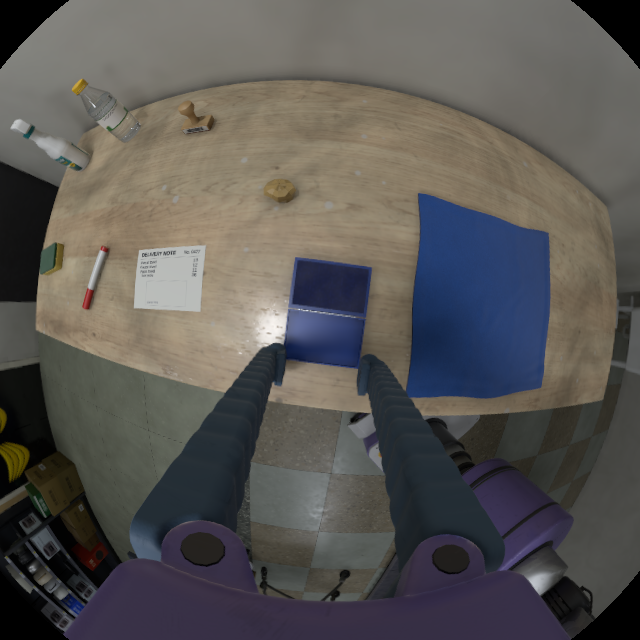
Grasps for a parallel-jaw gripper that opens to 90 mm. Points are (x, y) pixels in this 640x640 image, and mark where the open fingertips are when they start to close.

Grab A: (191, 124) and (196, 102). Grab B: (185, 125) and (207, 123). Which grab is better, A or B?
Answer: A

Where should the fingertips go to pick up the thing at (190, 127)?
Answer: [[179, 117], [200, 113]]

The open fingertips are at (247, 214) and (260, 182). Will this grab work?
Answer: No

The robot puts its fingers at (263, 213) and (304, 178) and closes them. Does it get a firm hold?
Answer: Yes

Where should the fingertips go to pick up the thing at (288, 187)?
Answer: [[275, 216], [293, 174]]

